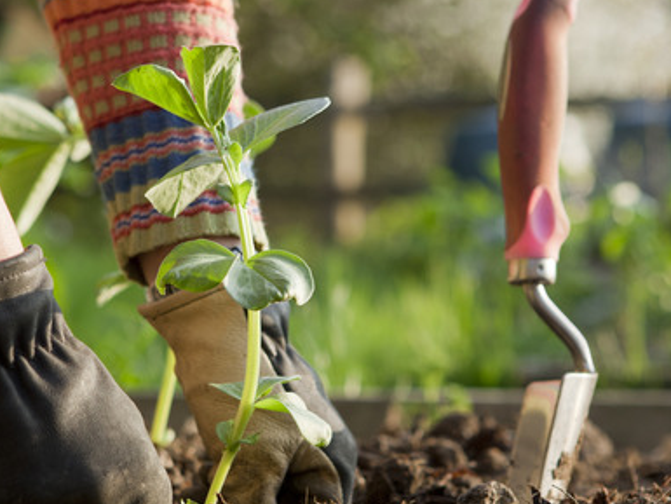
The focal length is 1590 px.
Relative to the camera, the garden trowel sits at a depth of 32.1 in.
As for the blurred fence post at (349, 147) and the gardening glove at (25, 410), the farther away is the blurred fence post.
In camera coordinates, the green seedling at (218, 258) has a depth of 27.5 in.
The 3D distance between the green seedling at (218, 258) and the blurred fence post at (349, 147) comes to 128.5 in.
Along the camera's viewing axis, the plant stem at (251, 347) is 28.5 in out.
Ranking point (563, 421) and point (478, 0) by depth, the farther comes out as point (478, 0).
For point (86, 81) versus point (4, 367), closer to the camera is point (4, 367).
